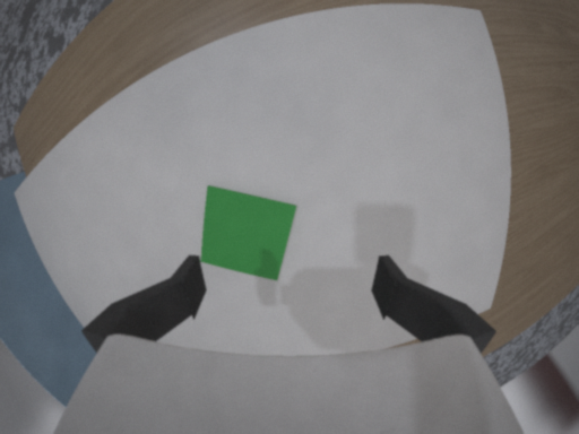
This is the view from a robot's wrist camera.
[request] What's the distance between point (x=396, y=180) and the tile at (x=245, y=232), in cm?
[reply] That's roughly 12.7 centimeters.
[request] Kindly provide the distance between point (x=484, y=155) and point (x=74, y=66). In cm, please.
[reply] Estimated: 40.9 centimeters.
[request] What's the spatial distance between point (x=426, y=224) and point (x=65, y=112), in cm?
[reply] It's about 37.7 centimeters.
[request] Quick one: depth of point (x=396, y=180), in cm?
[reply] The depth is 17.3 centimeters.
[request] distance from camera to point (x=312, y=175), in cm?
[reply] It's about 17.5 centimeters away.
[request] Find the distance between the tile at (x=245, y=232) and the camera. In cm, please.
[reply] That's 19.0 centimeters.
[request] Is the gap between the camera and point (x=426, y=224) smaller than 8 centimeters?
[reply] no
